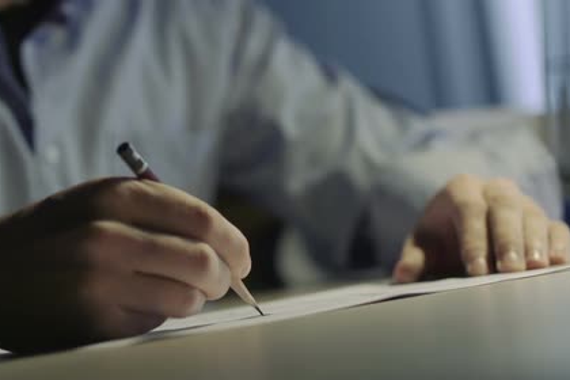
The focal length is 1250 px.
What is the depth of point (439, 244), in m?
1.08
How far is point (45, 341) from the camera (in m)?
0.74
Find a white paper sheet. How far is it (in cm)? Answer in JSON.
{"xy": [273, 310], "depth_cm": 81.9}
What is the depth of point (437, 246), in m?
1.08
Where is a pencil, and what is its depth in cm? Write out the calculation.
Location: (151, 175)
Edge pixels: (121, 144), (263, 315)
Span in the image = √((263 − 121)² + (315 − 144)²) = 222 px
Real span ≈ 13.3 cm
Depth = focal length × real span / span in the image = 1250 × 13.3 / 222 = 74.9 cm
